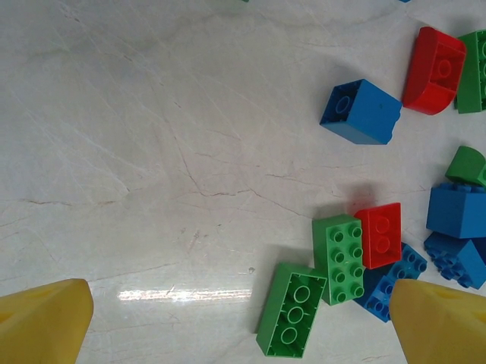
The small green lego at (468, 164) gets reached by a sideways scan starting at the image centre if the scan goes which way, left or right?
Answer:
Right
Counting pixel columns from the left edge, does the small green lego at (468, 164) sit in a lower-numbered column than the blue lego at (361, 113)?
Answer:
No
If a vertical line through the gripper splits the frame and I delete the piece lacking the blue lego at (361, 113), is it the left or right piece that gets deleted?
Answer:
Left
